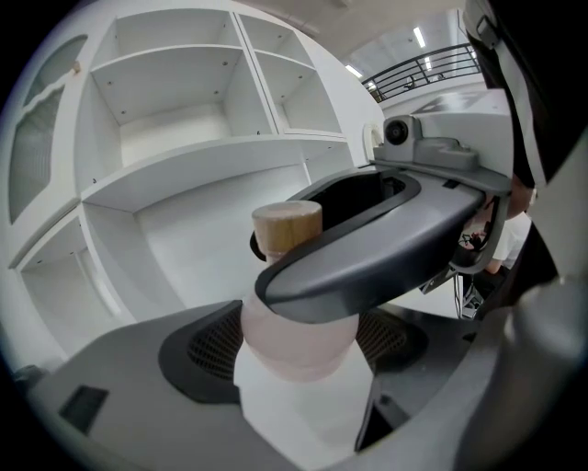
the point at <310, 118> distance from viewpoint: 18.6 in
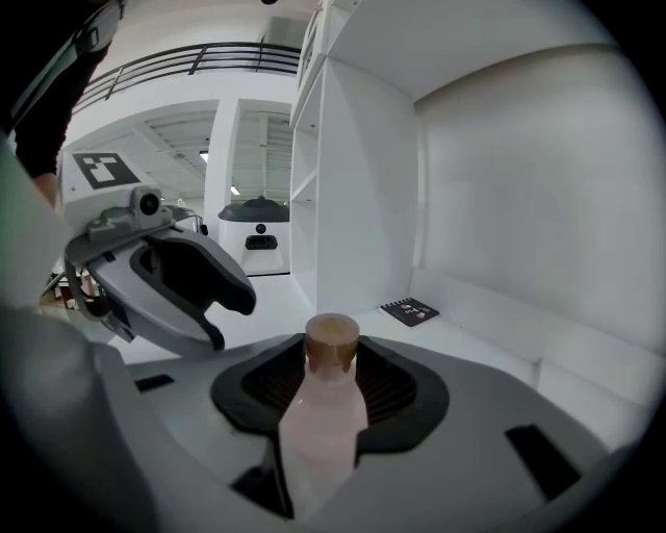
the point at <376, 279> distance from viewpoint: 11.8 in
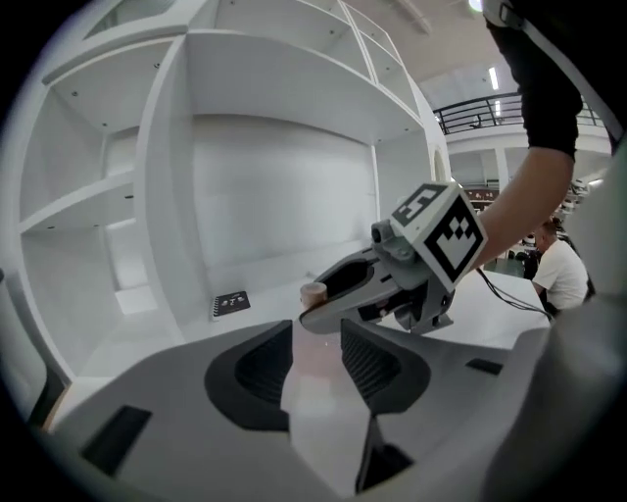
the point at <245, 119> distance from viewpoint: 13.0 in
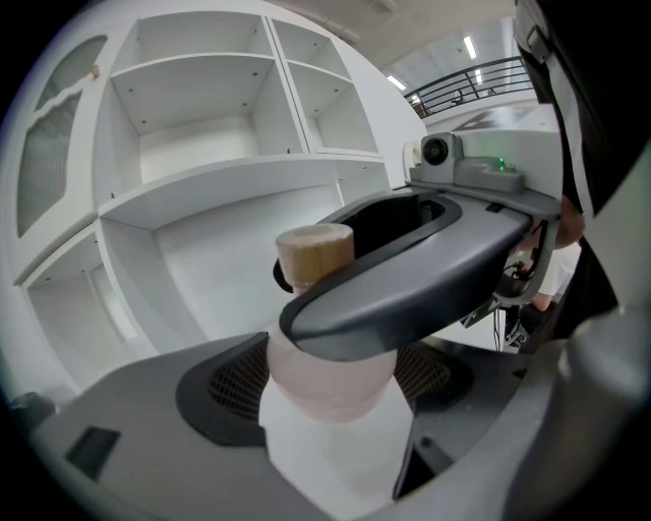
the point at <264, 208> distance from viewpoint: 19.4 in
